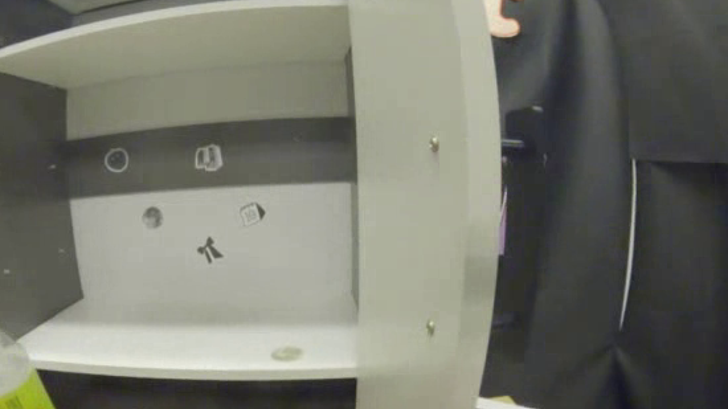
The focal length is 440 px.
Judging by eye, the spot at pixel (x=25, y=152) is 49.3 cm from the camera.
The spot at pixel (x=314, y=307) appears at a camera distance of 64.6 cm.
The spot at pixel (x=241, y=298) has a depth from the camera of 68.7 cm.
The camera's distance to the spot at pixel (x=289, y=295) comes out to 69.7 cm.
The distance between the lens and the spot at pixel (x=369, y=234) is 38.2 cm.
